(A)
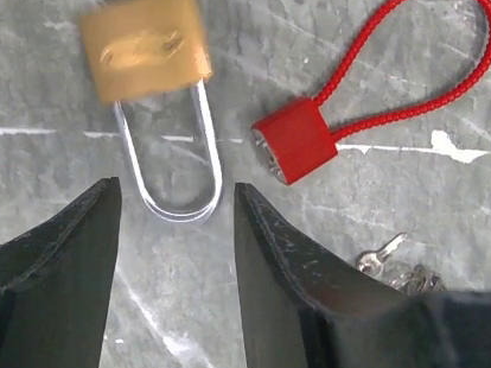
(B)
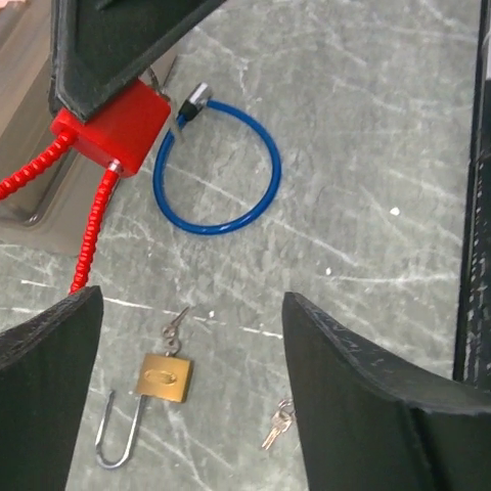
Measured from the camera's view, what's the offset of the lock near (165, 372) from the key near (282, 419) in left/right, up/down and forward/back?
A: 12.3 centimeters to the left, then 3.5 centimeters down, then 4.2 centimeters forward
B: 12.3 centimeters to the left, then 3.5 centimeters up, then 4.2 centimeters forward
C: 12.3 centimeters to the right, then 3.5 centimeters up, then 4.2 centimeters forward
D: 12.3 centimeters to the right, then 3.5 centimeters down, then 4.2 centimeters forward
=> B: 12.3 centimeters to the left, then 3.5 centimeters up, then 4.2 centimeters forward
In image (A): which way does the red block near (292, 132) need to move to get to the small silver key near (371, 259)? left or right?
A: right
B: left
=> A: right
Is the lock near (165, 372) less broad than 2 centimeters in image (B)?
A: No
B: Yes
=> A: No
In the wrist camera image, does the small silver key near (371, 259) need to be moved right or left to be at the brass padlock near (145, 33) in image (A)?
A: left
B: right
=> A: left
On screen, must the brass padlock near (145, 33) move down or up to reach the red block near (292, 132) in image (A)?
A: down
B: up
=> A: down
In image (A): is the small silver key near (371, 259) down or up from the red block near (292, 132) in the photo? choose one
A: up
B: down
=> B: down
